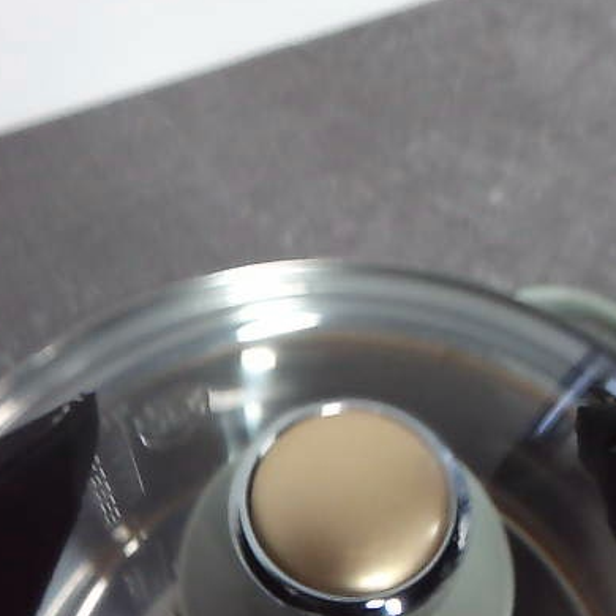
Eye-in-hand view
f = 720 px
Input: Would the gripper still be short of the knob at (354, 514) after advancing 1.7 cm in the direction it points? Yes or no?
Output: No
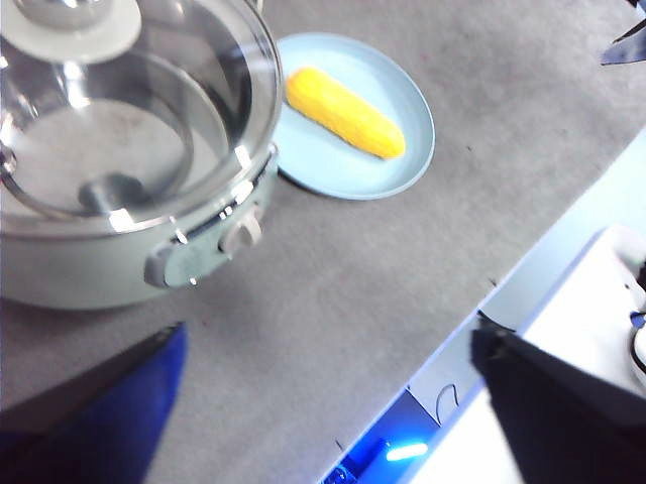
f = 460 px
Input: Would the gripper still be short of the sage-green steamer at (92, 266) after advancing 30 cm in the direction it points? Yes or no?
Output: No
